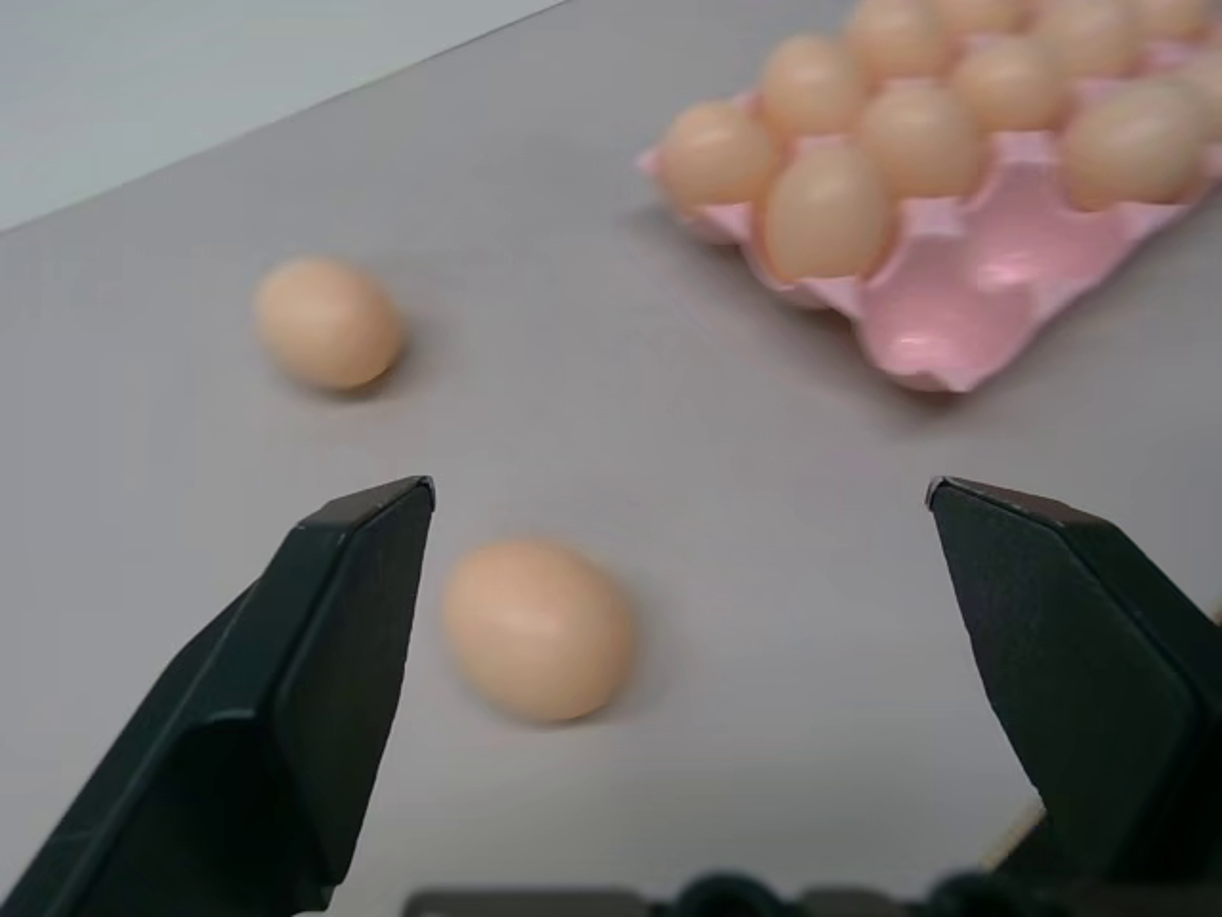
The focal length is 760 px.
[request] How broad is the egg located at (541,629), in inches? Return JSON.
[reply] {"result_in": 1.7}
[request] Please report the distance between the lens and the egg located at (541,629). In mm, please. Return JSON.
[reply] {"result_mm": 158}
